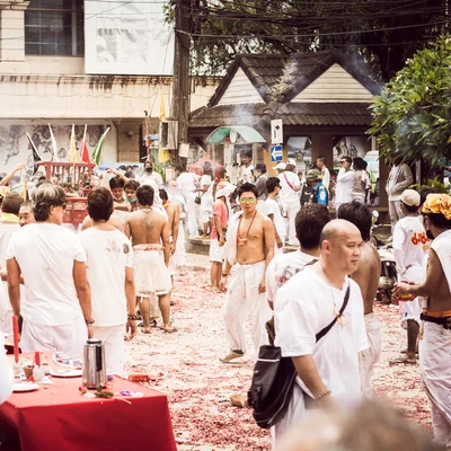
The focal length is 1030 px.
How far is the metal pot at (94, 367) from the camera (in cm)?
623.8
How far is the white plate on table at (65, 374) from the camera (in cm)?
671.9
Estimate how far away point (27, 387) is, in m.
6.258
